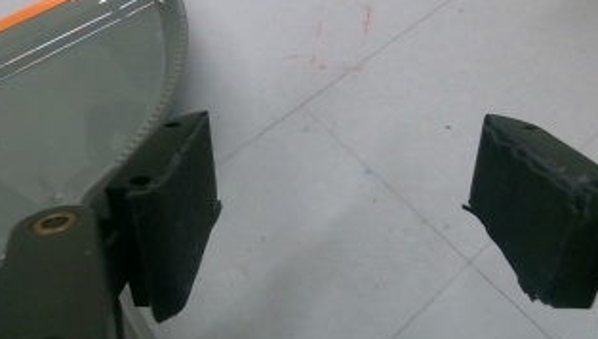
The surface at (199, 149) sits 9.6 cm from the camera.
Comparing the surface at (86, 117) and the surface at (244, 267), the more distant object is the surface at (86, 117).
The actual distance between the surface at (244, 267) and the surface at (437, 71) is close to 11.6 cm.
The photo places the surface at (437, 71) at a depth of 17.9 cm.
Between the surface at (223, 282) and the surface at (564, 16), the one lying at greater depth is the surface at (564, 16).
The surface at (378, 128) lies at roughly 16.8 cm from the camera.
